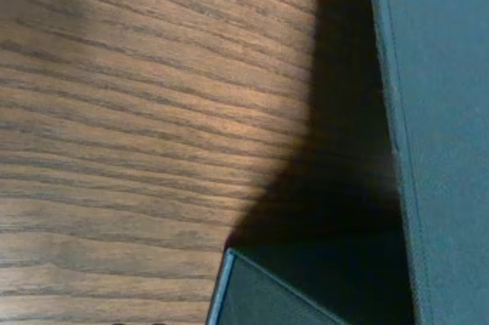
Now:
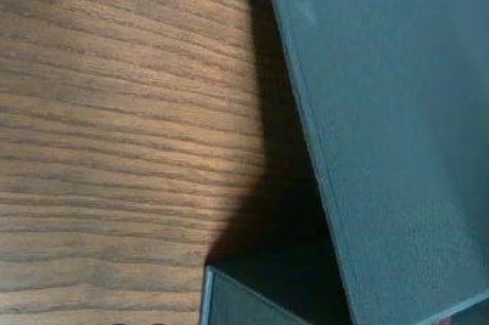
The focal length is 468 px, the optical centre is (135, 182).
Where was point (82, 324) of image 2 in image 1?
[44, 312]
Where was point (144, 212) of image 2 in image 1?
[129, 180]
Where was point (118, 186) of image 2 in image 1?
[97, 145]
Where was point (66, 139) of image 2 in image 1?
[29, 77]
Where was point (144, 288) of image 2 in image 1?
[124, 272]
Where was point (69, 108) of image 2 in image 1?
[34, 35]
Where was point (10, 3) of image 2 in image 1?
out of view
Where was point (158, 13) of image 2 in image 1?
out of view
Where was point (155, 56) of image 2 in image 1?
out of view
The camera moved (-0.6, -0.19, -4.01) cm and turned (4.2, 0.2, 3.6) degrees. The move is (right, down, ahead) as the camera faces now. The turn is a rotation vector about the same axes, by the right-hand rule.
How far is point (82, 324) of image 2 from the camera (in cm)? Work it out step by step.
In image 1: (44, 312)
Lens distortion: small
Corrected for the turn = (44, 312) rotated by (-4.2, -0.2, -3.6) degrees = (50, 356)
Disparity in x = 50 - 82 = -32 px
Pixels from centre = 50 - 135 = -85 px
Depth = (focal length * move right - pixels from centre * move ahead) / disparity = (468 * (-0.6) - (-85) * (-4.01)) / (-32) = (-280.8 - 340.85) / (-32) = -621.65 / (-32) = 19.4 cm
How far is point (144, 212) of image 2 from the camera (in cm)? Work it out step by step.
In image 1: (129, 180)
Lens distortion: small
Corrected for the turn = (129, 180) rotated by (-4.2, -0.2, -3.6) degrees = (128, 215)
Disparity in x = 128 - 144 = -16 px
Pixels from centre = 128 - 135 = -7 px
Depth = (focal length * move right - pixels from centre * move ahead) / disparity = (468 * (-0.6) - (-7) * (-4.01)) / (-16) = (-280.8 - 28.07) / (-16) = -308.87 / (-16) = 19.3 cm
